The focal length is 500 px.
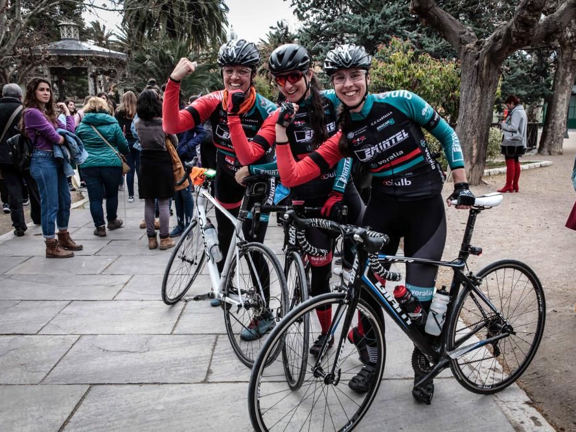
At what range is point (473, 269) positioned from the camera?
5.47 m

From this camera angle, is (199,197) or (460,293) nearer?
(460,293)

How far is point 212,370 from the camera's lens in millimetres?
3418

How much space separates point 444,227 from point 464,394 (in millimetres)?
1059

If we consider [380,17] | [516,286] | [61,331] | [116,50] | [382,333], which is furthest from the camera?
[116,50]

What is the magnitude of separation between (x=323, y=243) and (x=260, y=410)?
122 centimetres

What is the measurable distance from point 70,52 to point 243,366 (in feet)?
66.8

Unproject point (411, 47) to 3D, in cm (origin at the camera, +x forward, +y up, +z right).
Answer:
(1647, 555, 408)

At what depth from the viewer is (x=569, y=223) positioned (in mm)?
3798

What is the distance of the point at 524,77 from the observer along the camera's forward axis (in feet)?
58.6

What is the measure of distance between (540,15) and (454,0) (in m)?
8.71

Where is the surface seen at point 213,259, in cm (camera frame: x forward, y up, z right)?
(387, -33, -57)

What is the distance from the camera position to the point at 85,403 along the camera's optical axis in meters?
3.03

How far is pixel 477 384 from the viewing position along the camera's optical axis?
120 inches

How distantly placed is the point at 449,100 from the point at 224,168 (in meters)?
10.1

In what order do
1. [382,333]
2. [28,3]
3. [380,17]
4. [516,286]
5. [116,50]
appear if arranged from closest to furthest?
[382,333]
[516,286]
[380,17]
[28,3]
[116,50]

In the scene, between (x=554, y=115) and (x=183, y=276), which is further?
(x=554, y=115)

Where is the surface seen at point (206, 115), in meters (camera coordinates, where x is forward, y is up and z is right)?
(3.80, 0.76, -0.62)

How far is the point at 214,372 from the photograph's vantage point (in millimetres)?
3393

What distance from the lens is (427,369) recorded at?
2913 mm

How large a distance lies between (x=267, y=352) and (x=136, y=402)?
1191mm

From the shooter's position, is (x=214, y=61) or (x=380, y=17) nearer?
(x=380, y=17)

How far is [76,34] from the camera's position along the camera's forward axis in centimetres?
2282
